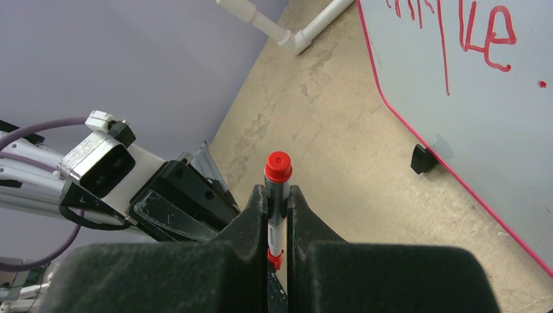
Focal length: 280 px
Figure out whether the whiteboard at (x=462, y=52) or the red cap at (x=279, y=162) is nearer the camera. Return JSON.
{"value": "red cap"}
